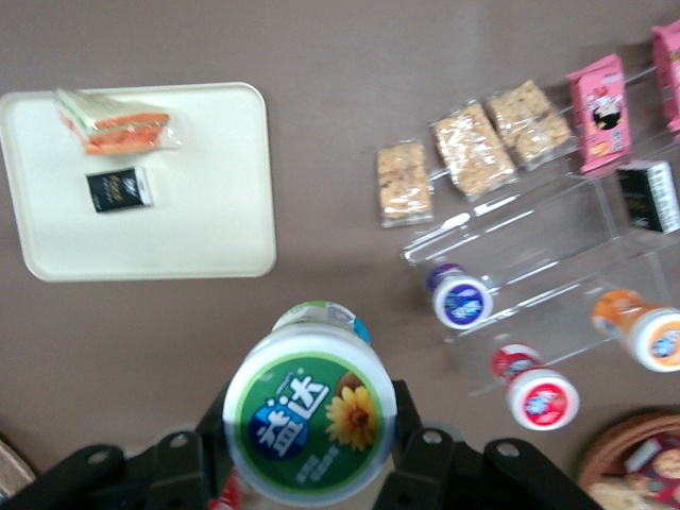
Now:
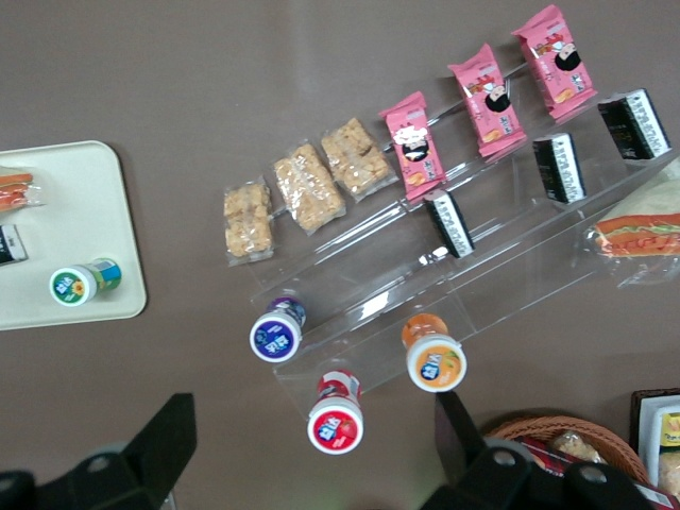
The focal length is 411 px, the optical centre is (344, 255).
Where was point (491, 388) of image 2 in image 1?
[626, 379]
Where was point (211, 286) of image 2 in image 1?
[346, 249]
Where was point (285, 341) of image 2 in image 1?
[476, 307]
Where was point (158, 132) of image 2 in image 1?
[311, 79]
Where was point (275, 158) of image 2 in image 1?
[436, 118]
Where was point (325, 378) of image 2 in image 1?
[508, 350]
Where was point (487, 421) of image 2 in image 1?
[616, 413]
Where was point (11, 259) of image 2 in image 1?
[139, 204]
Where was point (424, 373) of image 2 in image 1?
[656, 349]
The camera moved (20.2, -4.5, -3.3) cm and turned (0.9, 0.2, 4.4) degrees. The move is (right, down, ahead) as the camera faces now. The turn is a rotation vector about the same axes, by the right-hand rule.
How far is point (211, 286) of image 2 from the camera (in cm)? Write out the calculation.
In image 1: (346, 249)
Lens distortion: small
Corrected for the turn = (346, 249) rotated by (-0.9, -0.2, -4.4) degrees = (344, 255)
Parallax in x = 344 - 211 = 133 px
Pixels from centre = 344 - 344 = 0 px
Depth = (focal length · move right - pixels from centre · move ahead) / parallax = (411 · 20.2 - 0 · (-3.3)) / 133 = (8302.2 - 0) / 133 = 8302.2 / 133 = 62.4 cm
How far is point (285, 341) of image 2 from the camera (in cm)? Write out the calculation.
In image 1: (476, 307)
Lens distortion: small
Corrected for the turn = (476, 307) rotated by (-0.9, -0.2, -4.4) degrees = (479, 303)
Parallax in x = 479 - 285 = 194 px
Pixels from centre = 479 - 344 = 135 px
Depth = (focal length · move right - pixels from centre · move ahead) / parallax = (411 · 20.2 - 135 · (-3.3)) / 194 = (8302.2 - (-445.5)) / 194 = 8747.7 / 194 = 45.1 cm
